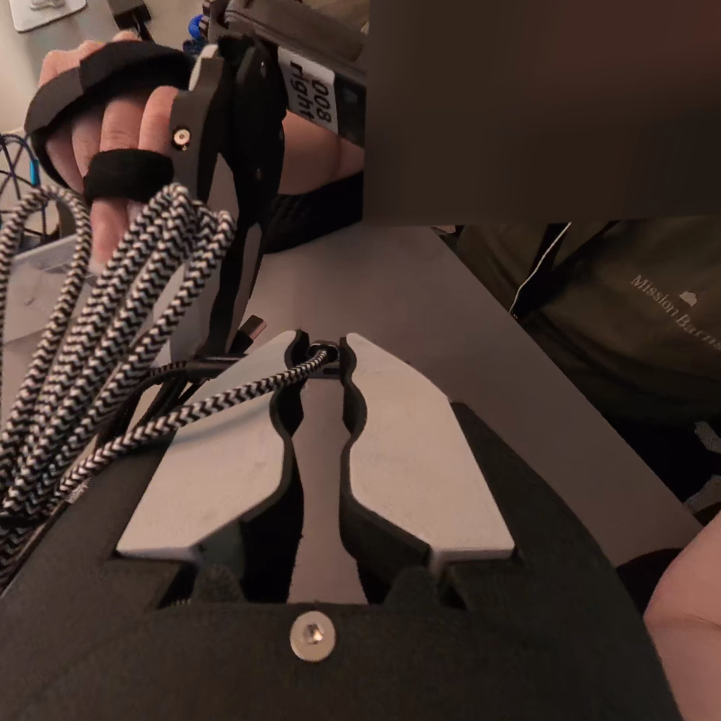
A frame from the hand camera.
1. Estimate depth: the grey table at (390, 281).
~41 cm
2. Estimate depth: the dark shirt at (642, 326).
~30 cm
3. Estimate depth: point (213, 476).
~7 cm
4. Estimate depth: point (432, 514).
~7 cm
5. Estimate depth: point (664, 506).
~31 cm
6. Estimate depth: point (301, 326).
~39 cm
